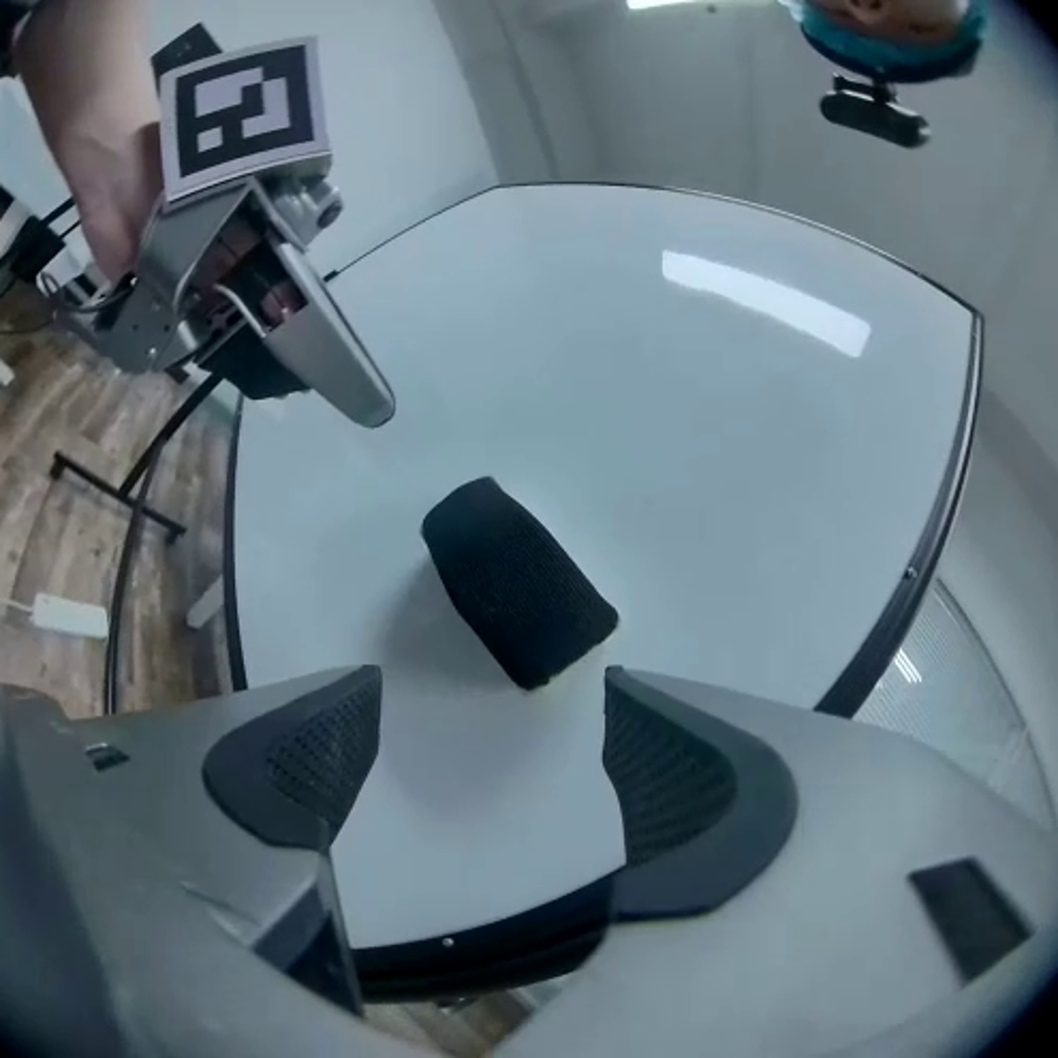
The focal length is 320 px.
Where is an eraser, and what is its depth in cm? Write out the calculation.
Position in the image: (520, 584)
Endpoints: (464, 621), (557, 542)
Apparent size = √((557 − 464)² + (621 − 542)²) = 122 px
Actual size ≈ 5.4 cm
Depth = focal length × actual size ÷ apparent size = 320 × 5.4 ÷ 122 = 14.2 cm
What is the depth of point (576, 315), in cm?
27.0
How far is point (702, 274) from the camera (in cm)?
25.0
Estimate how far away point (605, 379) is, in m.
0.220
